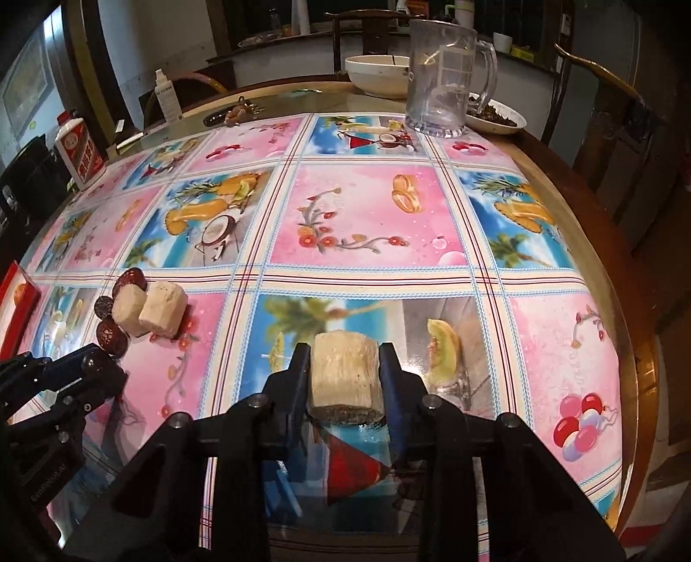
Need depth of the plate at (497, 117) from the camera.
A. 56.1 cm B. 34.8 cm
=> B
With the spot at pixel (175, 347) as zero, what's the depth of the spot at pixel (433, 127)?
A. 14.1 cm B. 27.8 cm C. 19.8 cm
=> A
Work out how far the spot at pixel (226, 301) is from the camera's viewpoint.
A. 15.0 cm B. 9.9 cm C. 6.5 cm
=> A
which one closer to camera, the spot at pixel (177, 346) or the white bowl at (376, 74)?
A. the white bowl at (376, 74) B. the spot at pixel (177, 346)
=> B
